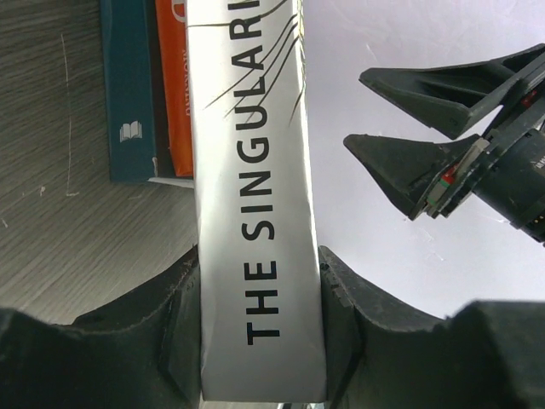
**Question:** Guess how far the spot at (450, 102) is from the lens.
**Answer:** 8.3 in

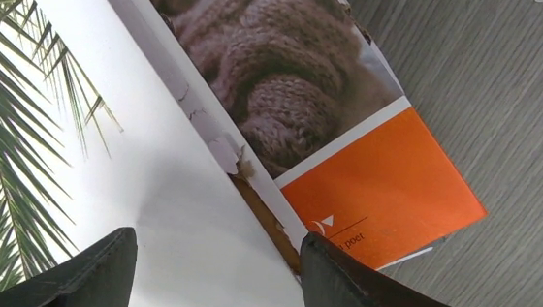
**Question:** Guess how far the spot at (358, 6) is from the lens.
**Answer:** 8.7 in

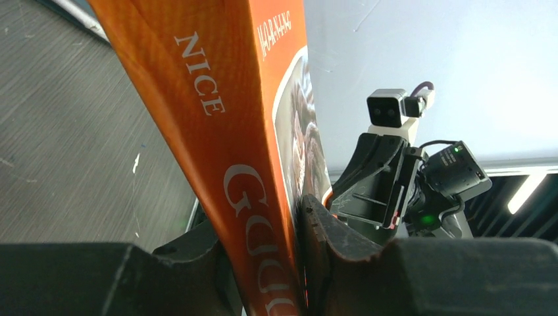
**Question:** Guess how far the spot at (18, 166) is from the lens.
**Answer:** 8.9 in

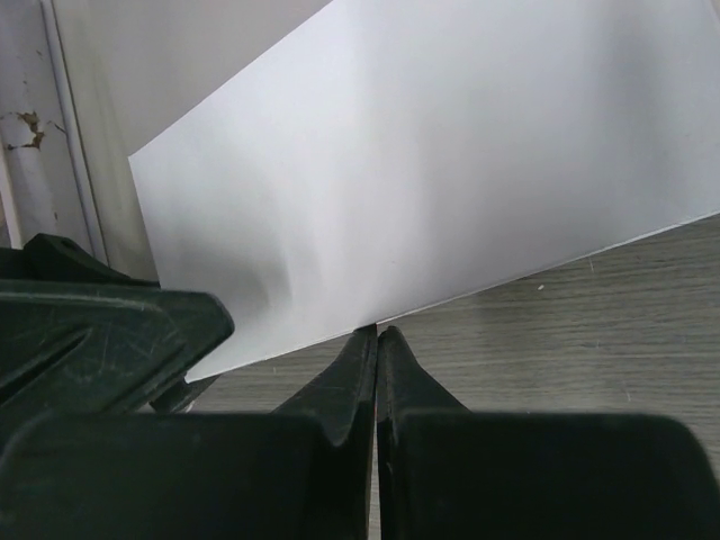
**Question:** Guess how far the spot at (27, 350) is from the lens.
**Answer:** 4.8 in

